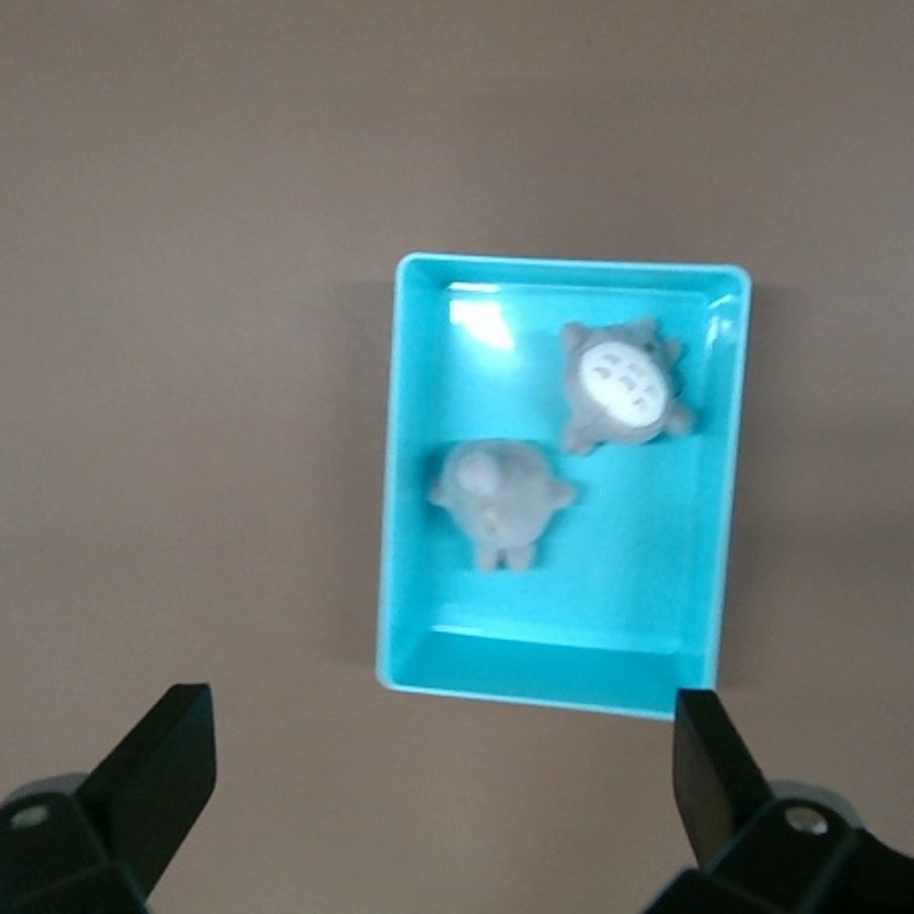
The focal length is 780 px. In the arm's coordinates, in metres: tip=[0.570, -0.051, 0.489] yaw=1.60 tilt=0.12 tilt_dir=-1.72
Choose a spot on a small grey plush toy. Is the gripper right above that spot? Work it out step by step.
Small grey plush toy: pixel (497, 489)
Going straight down, the gripper lands at: (548, 478)
Offset right in the picture ≈ -0.036 m
Offset up in the picture ≈ -0.003 m
Picture right, in the arm's axes = (cos(yaw), sin(yaw)) = (cos(1.60), sin(1.60)) = (-0.029, 1.000)
Picture up, in the arm's axes = (-sin(yaw), cos(yaw)) = (-1.000, -0.029)
Move = offset right × picture right + offset up × picture up = -0.036 × (-0.029, 1.000) + (-0.003) × (-1.000, -0.029) = (0.004, -0.036) m
Target = tip + move = (0.570, -0.051) + (0.004, -0.036) = (0.574, -0.087) m
Distance to move = √(0.004² + (-0.036)²) = 0.036 m
Lined up (within 0.02 m)? 0.036 ≥ 0.02, so no
